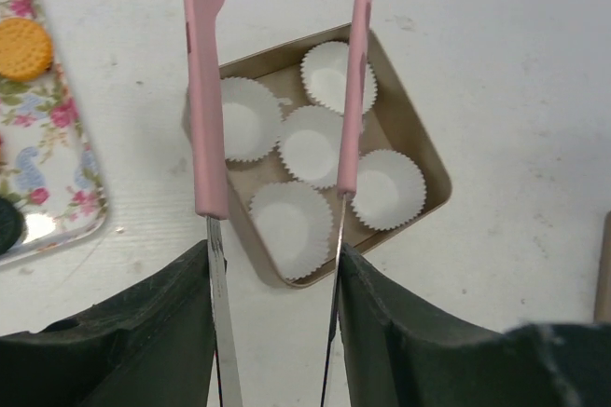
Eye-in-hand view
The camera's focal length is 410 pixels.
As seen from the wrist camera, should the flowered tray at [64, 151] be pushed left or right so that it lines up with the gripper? right
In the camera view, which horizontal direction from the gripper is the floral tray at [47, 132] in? left
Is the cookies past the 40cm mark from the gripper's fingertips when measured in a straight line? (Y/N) N
